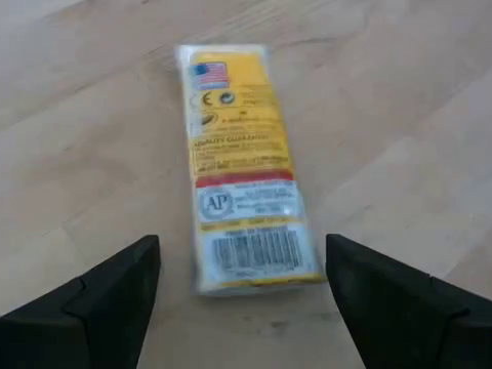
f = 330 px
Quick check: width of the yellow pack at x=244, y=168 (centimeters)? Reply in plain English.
From the image, the width of the yellow pack at x=244, y=168 is estimated at 3.2 cm.
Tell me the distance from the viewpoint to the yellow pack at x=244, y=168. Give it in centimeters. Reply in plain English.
In this image, the depth of the yellow pack at x=244, y=168 is roughly 10.1 cm.
